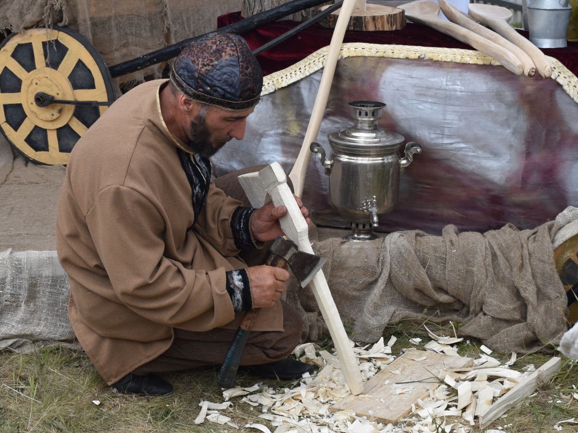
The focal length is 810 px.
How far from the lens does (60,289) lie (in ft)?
10.2

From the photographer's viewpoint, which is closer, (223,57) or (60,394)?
(223,57)

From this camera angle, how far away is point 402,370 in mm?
2869

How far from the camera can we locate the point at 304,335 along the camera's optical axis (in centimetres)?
311

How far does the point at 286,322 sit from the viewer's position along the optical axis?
2830mm

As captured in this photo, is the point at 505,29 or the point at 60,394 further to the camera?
the point at 505,29

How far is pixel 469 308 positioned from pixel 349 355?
0.77m

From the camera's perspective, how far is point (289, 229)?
2650 mm

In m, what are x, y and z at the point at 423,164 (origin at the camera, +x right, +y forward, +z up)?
(0.58, 3.52, 0.22)

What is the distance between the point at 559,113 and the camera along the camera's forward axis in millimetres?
3332

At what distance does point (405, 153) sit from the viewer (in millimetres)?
3430

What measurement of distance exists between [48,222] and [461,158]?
179 cm

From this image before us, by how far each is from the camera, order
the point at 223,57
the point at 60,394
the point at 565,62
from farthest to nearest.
the point at 565,62 → the point at 60,394 → the point at 223,57

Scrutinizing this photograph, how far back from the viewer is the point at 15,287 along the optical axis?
10.1ft

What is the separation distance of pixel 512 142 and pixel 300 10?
1.17 meters

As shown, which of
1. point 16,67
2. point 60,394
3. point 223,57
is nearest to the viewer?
point 223,57

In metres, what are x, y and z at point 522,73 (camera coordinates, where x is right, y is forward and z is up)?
(0.91, 3.17, 0.56)

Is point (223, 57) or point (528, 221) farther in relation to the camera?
point (528, 221)

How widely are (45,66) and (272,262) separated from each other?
2.04 meters

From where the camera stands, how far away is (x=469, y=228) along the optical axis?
355 centimetres

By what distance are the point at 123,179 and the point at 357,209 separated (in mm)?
1215

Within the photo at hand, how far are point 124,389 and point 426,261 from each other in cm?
124

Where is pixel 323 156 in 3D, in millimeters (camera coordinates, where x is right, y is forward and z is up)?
(143, 3348, 246)
